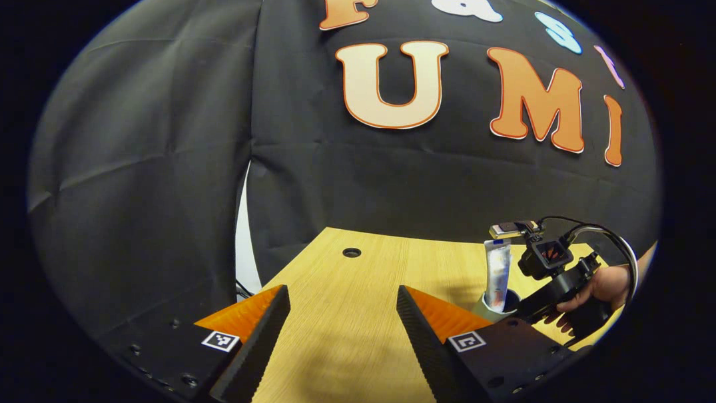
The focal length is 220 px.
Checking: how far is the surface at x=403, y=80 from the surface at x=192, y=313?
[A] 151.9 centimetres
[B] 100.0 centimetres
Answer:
B
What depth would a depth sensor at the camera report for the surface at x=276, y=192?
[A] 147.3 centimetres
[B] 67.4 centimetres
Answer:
B
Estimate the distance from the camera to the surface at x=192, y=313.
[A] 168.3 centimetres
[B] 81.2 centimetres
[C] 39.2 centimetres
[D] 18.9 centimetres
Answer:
C
